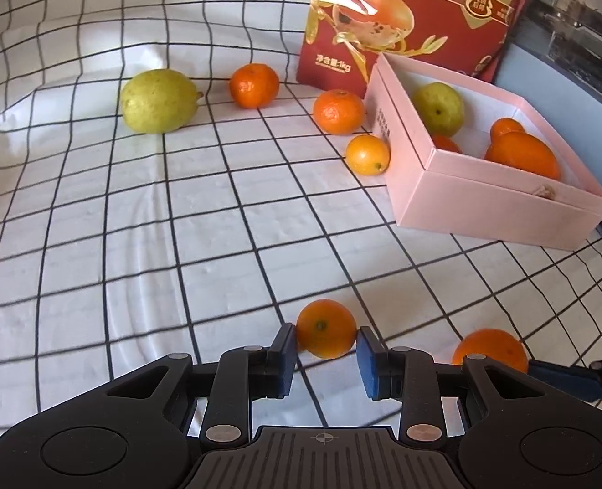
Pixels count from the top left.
- Which is further into the scene, the point at <461, 258> or the point at <538, 423>?
A. the point at <538, 423> B. the point at <461, 258>
- B
- How far away from the viewer does the point at <506, 410> sit?
A. 29 millimetres B. 60 millimetres
- B
- Are the camera and the point at <115, 172> separated by more than 200 millimetres?
A. No B. Yes
- B
- The point at <395, 8> is how far from the camera?
A. 513 millimetres B. 939 millimetres C. 153 millimetres D. 280 millimetres
- D
- In terms of distance from the camera, does the point at <51, 189> exceed the point at <489, 450>?
A. No B. Yes
- B
